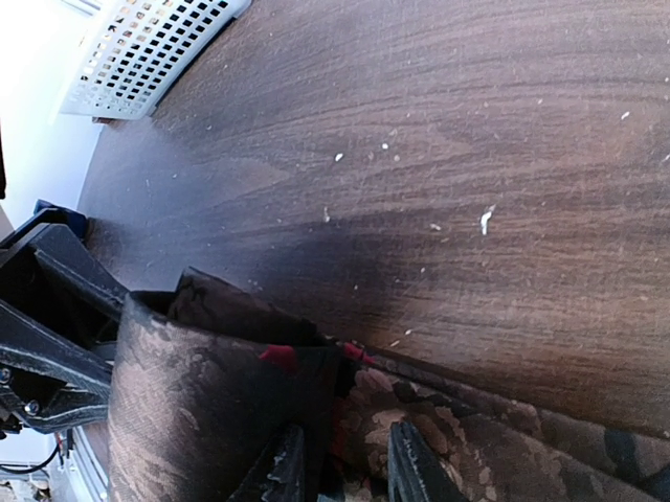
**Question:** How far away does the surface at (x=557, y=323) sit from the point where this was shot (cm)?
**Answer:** 7.9

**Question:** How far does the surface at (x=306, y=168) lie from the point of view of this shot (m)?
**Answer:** 0.151

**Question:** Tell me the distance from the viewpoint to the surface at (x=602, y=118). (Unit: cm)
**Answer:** 7.9

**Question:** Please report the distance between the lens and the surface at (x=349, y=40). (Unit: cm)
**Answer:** 15.6

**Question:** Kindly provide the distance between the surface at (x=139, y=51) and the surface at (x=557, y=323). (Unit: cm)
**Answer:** 34.1

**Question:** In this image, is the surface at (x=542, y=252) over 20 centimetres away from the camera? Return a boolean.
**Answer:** false

